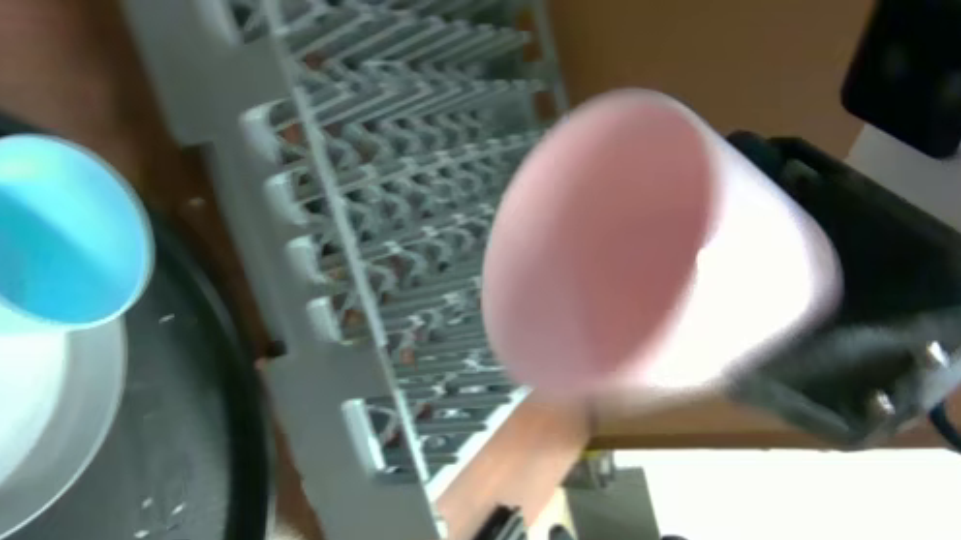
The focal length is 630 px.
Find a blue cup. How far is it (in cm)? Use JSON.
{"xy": [28, 250], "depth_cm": 30.2}
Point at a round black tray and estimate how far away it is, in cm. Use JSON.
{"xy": [186, 448], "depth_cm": 38.0}
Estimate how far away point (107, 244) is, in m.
0.283
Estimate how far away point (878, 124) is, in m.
0.205
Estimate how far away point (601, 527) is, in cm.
279.3
